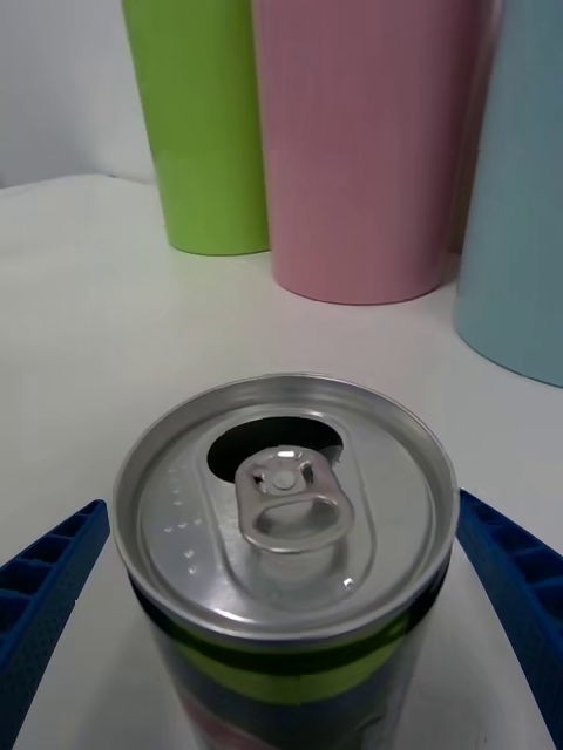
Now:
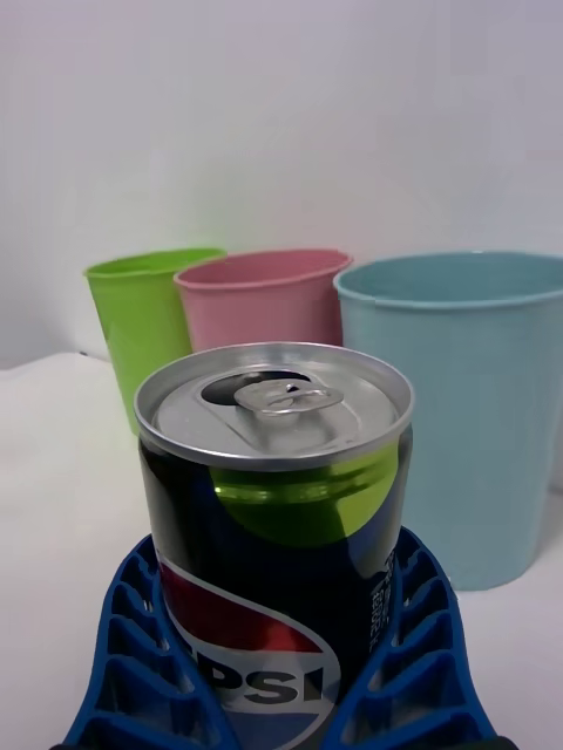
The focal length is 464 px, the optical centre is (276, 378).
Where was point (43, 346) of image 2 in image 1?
[66, 170]
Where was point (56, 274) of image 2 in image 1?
[81, 66]
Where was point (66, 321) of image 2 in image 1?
[91, 134]
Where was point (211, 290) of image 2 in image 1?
out of view
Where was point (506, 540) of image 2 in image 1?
out of view
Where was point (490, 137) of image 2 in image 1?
out of view
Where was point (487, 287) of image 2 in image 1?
out of view
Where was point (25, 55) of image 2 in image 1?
out of view
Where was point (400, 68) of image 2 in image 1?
out of view
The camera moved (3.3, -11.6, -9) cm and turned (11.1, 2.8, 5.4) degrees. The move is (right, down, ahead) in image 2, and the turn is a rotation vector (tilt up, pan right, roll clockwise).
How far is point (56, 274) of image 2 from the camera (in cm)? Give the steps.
In image 1: (81, 66)
Lens distortion: too large to triangulate
Depth ≈ 86.6 cm
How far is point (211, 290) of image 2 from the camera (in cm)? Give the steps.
In image 1: out of view, so can't triangulate
Depth ≈ 36.3 cm
